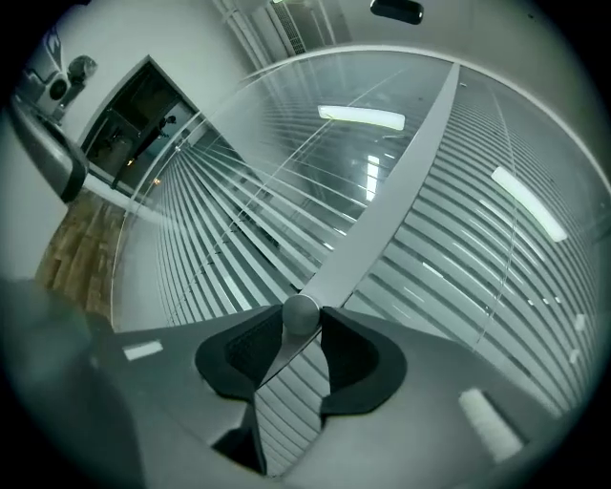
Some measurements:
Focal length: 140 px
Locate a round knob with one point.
(x=302, y=312)
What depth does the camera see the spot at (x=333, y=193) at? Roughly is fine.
About 18 centimeters.
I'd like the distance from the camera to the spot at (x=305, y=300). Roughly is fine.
About 11 centimeters.
